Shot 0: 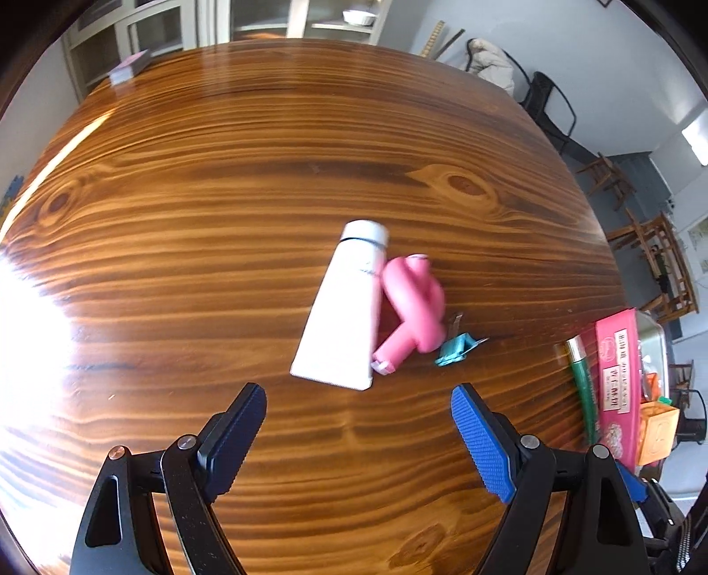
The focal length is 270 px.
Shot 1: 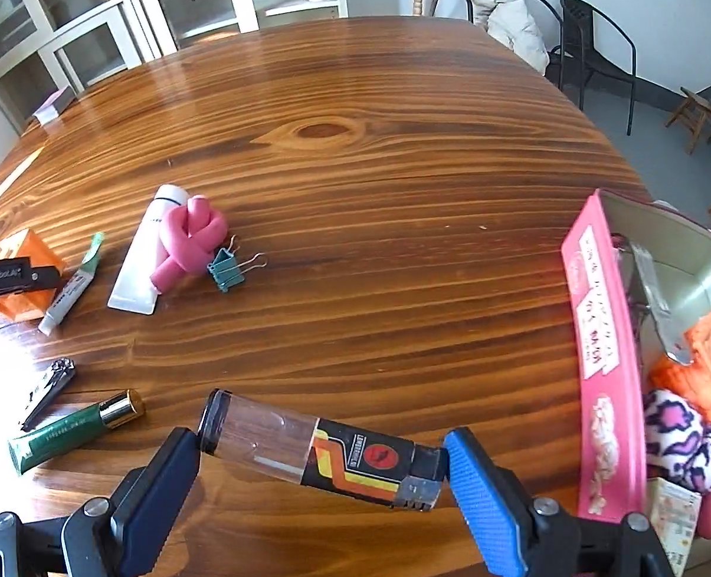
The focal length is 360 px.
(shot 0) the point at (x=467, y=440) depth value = 86 millimetres.
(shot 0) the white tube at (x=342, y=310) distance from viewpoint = 156 millimetres.
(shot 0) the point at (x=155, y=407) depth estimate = 123 millimetres.
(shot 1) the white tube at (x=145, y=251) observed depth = 225 millimetres.
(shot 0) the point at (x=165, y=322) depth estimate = 145 millimetres.
